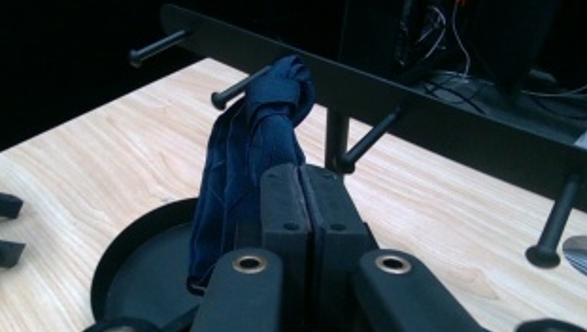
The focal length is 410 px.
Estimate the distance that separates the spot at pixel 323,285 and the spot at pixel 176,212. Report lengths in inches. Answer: 11.7
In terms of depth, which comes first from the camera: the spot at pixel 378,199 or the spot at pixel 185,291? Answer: spot at pixel 185,291
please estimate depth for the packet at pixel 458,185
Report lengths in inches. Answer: not in frame
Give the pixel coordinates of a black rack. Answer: 448,121
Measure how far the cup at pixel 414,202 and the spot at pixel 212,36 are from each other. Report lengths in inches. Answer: not in this picture
